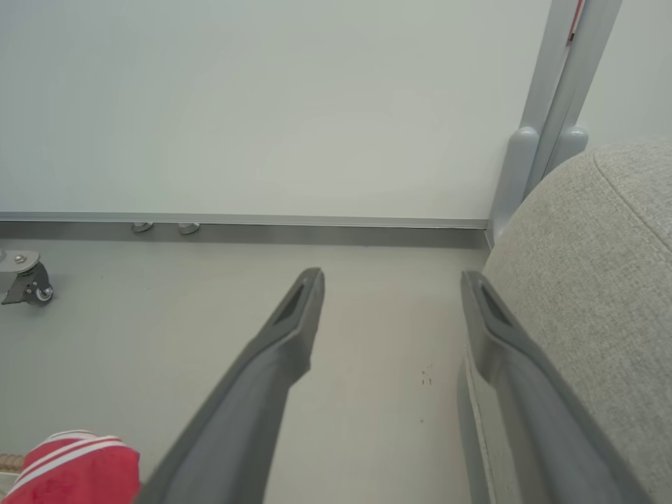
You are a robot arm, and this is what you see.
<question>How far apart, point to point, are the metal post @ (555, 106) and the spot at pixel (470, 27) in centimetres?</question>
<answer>15.8</answer>
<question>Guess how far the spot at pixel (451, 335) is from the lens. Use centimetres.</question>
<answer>48.1</answer>
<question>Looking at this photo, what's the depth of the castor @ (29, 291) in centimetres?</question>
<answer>55.6</answer>
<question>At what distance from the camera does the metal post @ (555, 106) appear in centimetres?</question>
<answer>42.2</answer>
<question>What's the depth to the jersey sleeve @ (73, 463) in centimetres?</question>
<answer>22.6</answer>
